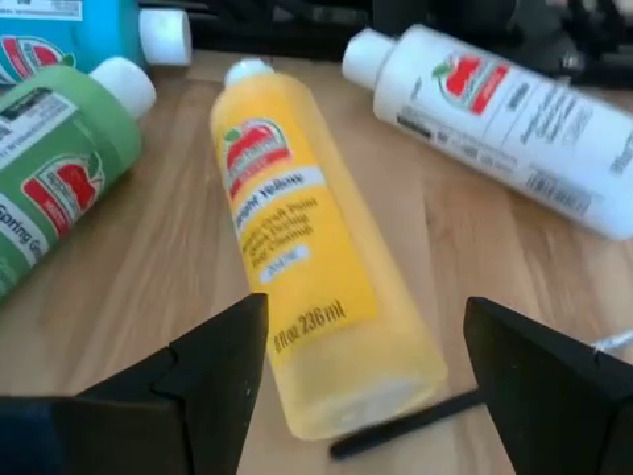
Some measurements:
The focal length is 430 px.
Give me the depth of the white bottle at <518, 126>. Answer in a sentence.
Seen from the camera, the white bottle at <518, 126> lies at a depth of 0.185 m.
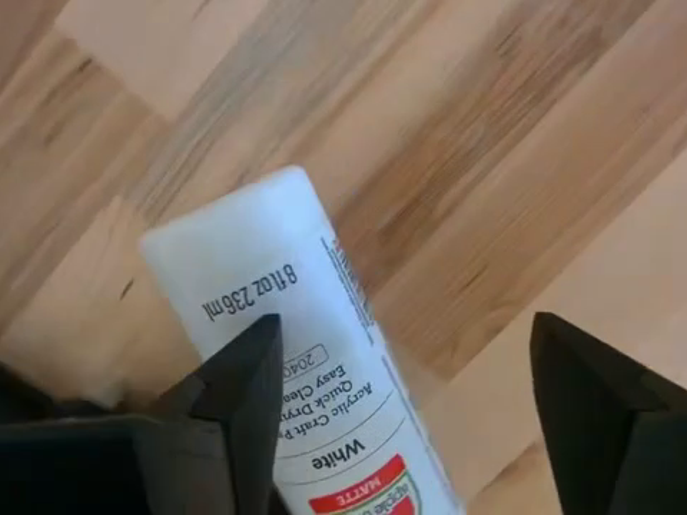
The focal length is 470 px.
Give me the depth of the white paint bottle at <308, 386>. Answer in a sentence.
Seen from the camera, the white paint bottle at <308, 386> lies at a depth of 0.106 m.
